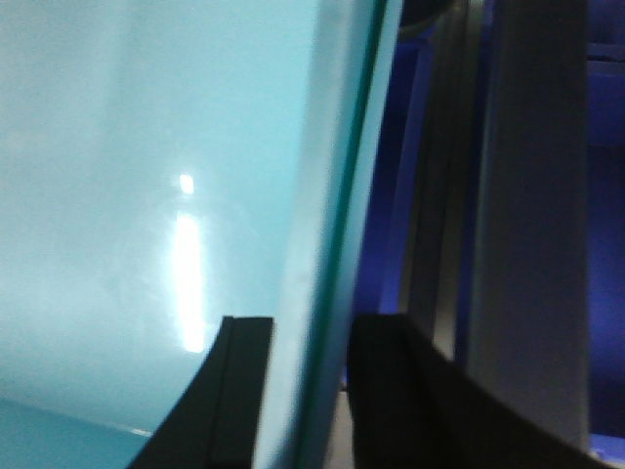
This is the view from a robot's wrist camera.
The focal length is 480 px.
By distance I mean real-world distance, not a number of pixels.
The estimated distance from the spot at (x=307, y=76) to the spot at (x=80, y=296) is 0.133 meters.
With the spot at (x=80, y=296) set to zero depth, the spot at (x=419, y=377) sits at -0.119 meters.
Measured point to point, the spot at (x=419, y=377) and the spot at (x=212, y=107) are 0.158 meters apart.
